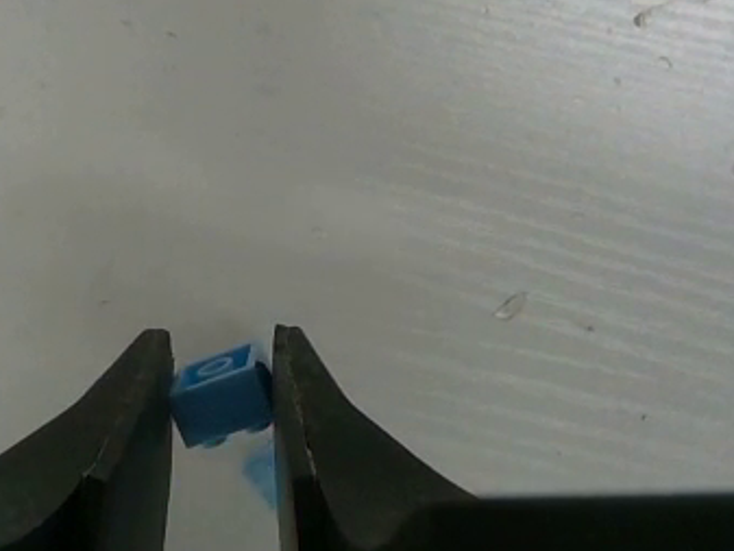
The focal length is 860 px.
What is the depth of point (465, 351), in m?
0.175
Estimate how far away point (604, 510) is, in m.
0.034
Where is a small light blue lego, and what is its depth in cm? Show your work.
Location: (218, 399)
Endpoints: (207, 357), (233, 431)
Apparent size = sqrt((233 - 207)^2 + (431 - 357)^2) = 78 px
Actual size: about 1.4 cm
Depth = focal length * actual size / apparent size = 860 * 1.4 / 78 = 15.4 cm
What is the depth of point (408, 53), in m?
0.172
